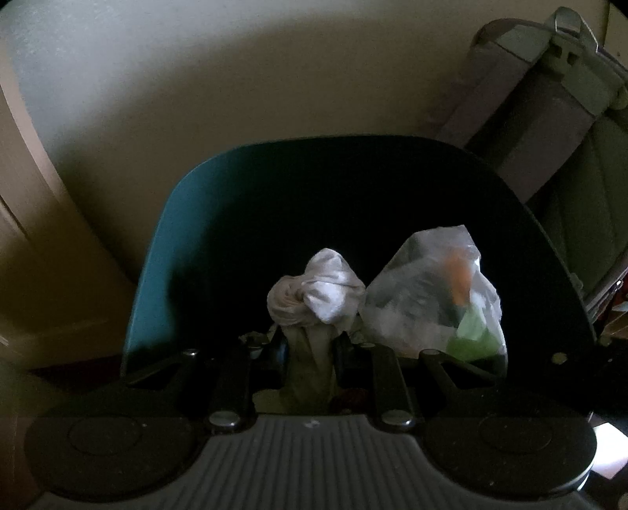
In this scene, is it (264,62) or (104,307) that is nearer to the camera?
(264,62)

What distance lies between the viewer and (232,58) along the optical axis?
12.07 inches

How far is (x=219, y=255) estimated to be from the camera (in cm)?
21.4

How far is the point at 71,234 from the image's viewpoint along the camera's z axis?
0.396 metres

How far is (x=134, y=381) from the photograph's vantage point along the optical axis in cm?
7.1

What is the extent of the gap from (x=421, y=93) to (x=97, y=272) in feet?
2.174

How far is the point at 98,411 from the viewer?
0.053 metres

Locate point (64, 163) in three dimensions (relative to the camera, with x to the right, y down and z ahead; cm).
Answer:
(-44.1, -17.8, 37.1)

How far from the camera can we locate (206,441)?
5.3 cm

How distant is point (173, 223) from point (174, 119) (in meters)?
0.314

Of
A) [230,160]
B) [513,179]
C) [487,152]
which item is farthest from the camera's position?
[487,152]

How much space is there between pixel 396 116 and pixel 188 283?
1.240ft

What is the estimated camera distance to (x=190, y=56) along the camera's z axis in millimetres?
294

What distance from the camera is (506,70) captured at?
180 mm

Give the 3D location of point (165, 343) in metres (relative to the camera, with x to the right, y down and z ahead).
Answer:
(-0.069, 0.039, 0.126)

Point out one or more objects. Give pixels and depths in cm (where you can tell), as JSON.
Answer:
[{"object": "beige wall", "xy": [235, 79], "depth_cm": 33.2}, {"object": "grey-purple backpack", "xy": [550, 137]}, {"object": "clear plastic bag", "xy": [423, 298]}, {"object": "teal bin", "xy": [164, 251], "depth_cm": 13.9}, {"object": "crumpled white tissue wad", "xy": [322, 289], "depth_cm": 11.2}]

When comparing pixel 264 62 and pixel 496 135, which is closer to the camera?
pixel 496 135

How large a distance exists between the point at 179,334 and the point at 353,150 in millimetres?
166
